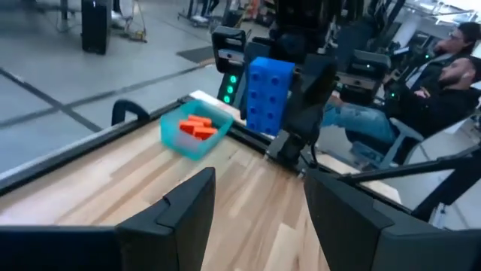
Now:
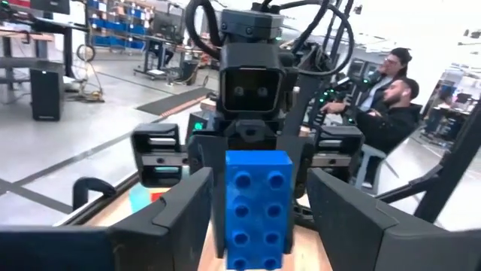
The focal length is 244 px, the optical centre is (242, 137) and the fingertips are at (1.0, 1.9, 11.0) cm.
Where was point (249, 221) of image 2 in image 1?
[257, 102]
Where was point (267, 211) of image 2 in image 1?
[269, 98]
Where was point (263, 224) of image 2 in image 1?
[266, 106]
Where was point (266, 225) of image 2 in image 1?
[268, 107]
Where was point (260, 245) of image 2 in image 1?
[263, 117]
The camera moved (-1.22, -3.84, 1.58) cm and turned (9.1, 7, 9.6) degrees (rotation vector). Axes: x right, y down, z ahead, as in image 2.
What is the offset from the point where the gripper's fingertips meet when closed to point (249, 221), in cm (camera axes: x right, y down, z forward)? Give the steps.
In image 1: (257, 102)
Lens distortion: small
Corrected for the turn = (257, 102) rotated by (-9.1, -7, -9.6) degrees = (224, 141)
Shift in y = 141 - 221 = -80 px
Pixels from centre = 141 - 137 = 4 px
Depth = (focal length * move down - pixels from centre * move ahead) / shift = (244 * (-3.84) - 4 * 1.58) / (-80) = (-936.96 - 6.32) / (-80) = -943.28 / (-80) = 11.8 cm
Right of the camera = (x - centre x) * depth / focal length = (249 - 242) * 11.8 / 244 = 0.3 cm
Down from the camera = (y - centre y) * depth / focal length = (221 - 137) * 11.8 / 244 = 4.1 cm
Offset = (right, down, depth) - fingertips = (0.3, 4.1, 11.8) - (1.0, 1.9, 11.0) = (-0.7, 2.2, 0.8) cm
Between the fingers? no
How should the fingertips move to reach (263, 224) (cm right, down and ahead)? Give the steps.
In image 1: (266, 106)
Lens distortion: small
Corrected for the turn = (266, 106) rotated by (-9.1, -7, -9.6) degrees = (234, 144)
Shift in y = 144 - 224 = -80 px
Pixels from centre = 144 - 137 = 7 px
Depth = (focal length * move down - pixels from centre * move ahead) / shift = (244 * (-3.84) - 7 * 1.58) / (-80) = (-936.96 - 11.06) / (-80) = -948.02 / (-80) = 11.9 cm
Right of the camera = (x - centre x) * depth / focal length = (263 - 242) * 11.9 / 244 = 1.0 cm
Down from the camera = (y - centre y) * depth / focal length = (224 - 137) * 11.9 / 244 = 4.2 cm
Offset = (right, down, depth) - fingertips = (1.0, 4.2, 11.9) - (1.0, 1.9, 11.0) = (0.0, 2.3, 0.9) cm
Between the fingers? no
